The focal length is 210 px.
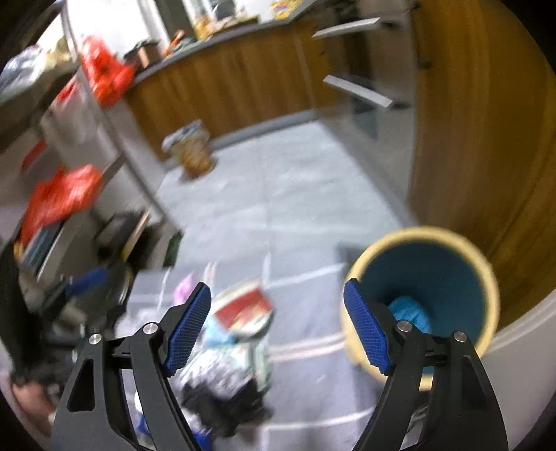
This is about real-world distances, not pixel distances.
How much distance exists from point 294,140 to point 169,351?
133.2 centimetres

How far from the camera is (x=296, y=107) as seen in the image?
130.2 centimetres

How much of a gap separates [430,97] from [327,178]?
635mm

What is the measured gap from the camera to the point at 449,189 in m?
0.336

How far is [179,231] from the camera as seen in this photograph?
35.04 inches

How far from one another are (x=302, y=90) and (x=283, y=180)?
29.62 inches

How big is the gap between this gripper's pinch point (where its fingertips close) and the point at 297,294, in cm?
22.9

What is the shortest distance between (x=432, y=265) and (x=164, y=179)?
5.491ft

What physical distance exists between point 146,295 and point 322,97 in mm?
1226

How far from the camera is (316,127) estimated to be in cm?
131.0

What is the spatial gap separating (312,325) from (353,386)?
0.116 metres

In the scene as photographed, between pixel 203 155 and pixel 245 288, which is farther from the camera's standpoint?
pixel 203 155

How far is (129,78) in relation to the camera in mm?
815

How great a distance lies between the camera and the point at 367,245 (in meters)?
0.635

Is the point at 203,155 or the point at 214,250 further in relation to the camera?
the point at 203,155

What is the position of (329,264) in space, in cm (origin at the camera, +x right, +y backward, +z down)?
(8.8, -36.4, 6.2)

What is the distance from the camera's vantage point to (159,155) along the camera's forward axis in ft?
4.558

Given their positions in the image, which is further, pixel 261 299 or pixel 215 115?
pixel 215 115

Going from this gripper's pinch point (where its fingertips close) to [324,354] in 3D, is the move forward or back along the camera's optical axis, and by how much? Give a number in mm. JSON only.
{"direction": "forward", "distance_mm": 135}

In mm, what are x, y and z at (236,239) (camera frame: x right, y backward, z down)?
(-161, -804, 40)

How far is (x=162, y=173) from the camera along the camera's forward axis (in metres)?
1.455

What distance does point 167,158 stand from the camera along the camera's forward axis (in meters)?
1.425

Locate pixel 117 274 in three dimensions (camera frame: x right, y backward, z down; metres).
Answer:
(-0.493, -0.507, 0.140)

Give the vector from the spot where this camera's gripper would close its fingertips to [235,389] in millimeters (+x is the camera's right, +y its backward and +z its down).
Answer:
(-58, -88, 175)

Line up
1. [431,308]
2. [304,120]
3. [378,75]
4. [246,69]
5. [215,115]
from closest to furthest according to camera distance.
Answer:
[431,308], [378,75], [246,69], [215,115], [304,120]

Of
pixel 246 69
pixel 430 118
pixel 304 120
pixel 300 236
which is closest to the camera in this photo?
pixel 430 118

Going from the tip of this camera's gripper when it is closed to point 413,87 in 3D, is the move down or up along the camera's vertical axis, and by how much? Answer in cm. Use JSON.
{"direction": "up", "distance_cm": 34.3}
